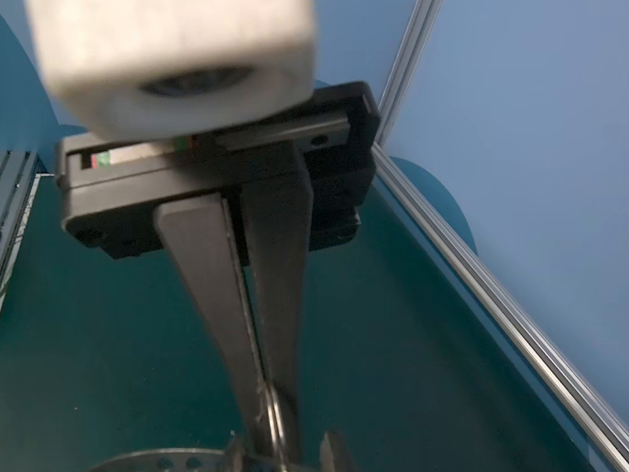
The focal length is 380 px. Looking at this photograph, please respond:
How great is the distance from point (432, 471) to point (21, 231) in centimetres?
65.0

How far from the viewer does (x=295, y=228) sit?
4.52 inches

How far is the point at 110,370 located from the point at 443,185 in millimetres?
646

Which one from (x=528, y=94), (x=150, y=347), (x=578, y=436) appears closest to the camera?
(x=150, y=347)

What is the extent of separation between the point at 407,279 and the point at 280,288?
0.635 m

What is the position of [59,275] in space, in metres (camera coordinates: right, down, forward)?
(-0.363, 0.052, 0.504)

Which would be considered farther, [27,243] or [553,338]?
[553,338]

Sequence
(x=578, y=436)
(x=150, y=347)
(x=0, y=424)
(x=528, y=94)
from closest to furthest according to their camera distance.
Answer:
(x=0, y=424), (x=150, y=347), (x=578, y=436), (x=528, y=94)

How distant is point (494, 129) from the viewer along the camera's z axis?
66.9cm

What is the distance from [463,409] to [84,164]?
1.844 feet

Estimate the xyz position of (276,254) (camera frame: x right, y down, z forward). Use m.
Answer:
(-0.012, 0.005, 0.114)

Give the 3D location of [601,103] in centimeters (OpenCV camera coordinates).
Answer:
(36.7, -16.0, 52.7)

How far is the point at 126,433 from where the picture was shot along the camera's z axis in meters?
0.387

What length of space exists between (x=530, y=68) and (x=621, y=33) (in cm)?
11.8

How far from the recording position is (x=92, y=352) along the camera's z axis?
1.436 ft

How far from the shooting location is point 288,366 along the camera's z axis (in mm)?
120

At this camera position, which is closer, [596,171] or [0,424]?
[0,424]

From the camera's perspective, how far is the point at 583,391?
1.649ft

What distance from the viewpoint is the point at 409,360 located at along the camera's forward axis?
0.579 metres

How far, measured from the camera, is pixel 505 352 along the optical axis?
646 mm

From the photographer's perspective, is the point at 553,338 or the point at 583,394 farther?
the point at 553,338

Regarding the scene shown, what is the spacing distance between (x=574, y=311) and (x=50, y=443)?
2.193ft

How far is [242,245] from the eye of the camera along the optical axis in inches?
4.97
